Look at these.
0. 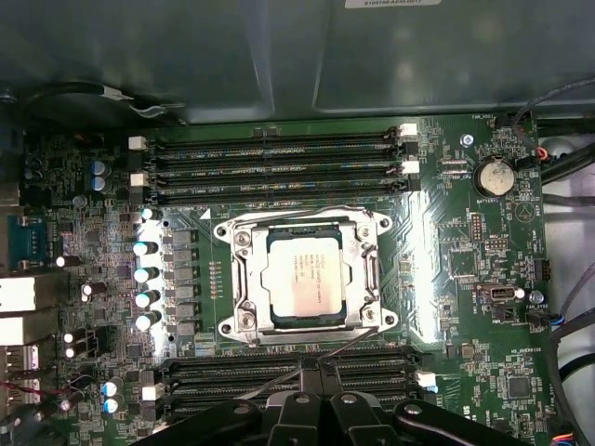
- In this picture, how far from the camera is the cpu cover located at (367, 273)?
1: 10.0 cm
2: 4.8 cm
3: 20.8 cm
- 3
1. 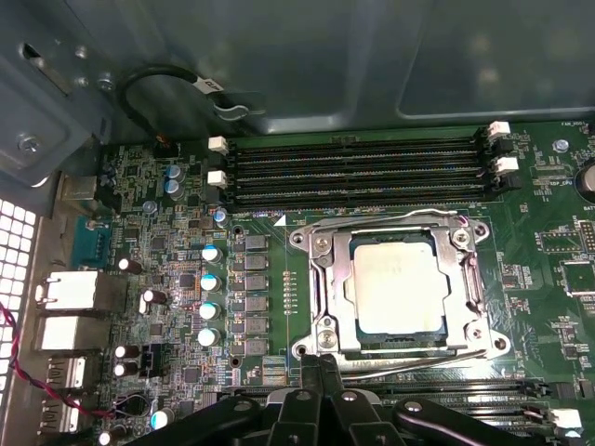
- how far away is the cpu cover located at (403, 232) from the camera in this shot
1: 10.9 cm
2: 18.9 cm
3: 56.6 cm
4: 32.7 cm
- 2
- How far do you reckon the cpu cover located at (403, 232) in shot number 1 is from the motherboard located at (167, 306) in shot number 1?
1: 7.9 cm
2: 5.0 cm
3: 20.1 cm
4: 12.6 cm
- 4
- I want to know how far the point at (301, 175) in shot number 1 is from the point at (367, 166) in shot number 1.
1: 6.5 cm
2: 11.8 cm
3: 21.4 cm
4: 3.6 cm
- 4
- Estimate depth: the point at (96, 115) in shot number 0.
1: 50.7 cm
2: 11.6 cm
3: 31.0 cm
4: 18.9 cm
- 4
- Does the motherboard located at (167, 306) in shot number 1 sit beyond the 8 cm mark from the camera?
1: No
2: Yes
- 2
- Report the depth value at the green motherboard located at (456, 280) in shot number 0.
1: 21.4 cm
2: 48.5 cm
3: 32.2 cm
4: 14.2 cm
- 1
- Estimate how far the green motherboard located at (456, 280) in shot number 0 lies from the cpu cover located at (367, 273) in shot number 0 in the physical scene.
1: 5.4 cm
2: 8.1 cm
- 1
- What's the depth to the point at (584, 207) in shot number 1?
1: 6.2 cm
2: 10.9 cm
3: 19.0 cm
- 3
